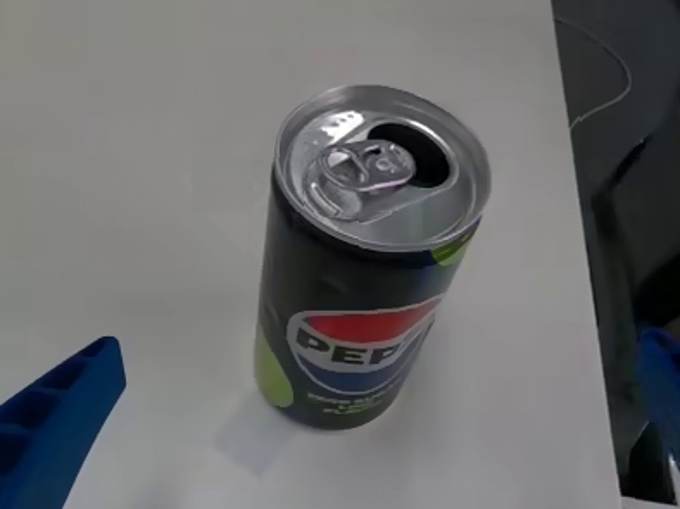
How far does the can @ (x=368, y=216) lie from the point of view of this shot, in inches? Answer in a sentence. The can @ (x=368, y=216) lies at roughly 5.9 inches from the camera.
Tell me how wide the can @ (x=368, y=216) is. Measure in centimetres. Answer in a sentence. In reality, the can @ (x=368, y=216) is 4.7 centimetres wide.
